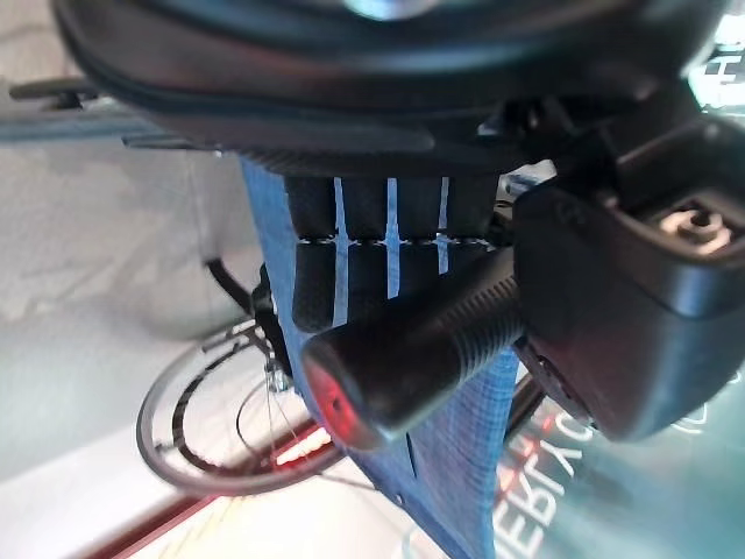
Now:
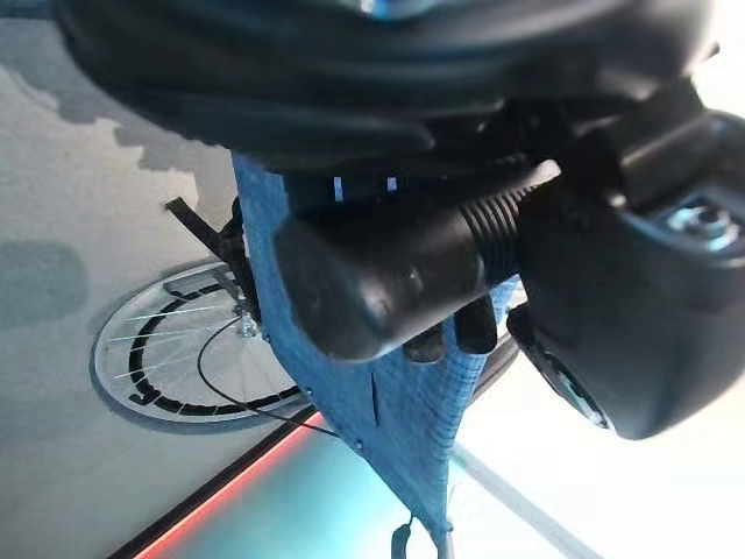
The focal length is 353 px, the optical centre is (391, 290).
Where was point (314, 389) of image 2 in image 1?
hidden
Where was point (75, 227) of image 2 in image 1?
[122, 302]
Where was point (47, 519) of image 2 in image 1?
out of view
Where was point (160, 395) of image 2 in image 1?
[201, 458]
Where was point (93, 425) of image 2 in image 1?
[137, 490]
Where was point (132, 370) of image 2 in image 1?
[174, 435]
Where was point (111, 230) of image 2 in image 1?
[154, 301]
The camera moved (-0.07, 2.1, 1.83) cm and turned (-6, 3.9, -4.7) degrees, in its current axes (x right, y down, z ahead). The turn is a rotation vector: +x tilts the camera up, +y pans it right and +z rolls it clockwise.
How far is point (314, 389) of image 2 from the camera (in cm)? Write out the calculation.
In image 1: hidden, so can't triangulate
Depth by eye ≈ 45.9 cm
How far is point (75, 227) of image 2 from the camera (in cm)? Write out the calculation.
In image 1: (122, 302)
Lens distortion: small
Corrected for the turn = (122, 302) rotated by (6, -3.9, 4.7) degrees = (82, 240)
Disparity in y = 240 - 227 = 13 px
Pixels from centre = 240 - 290 = -50 px
Depth = (focal length · move down - pixels from centre · move ahead) / disparity = (353 · 2.1 - (-50) · 1.83) / 13 = (741.3 - (-91.5)) / 13 = 832.8 / 13 = 64.1 cm
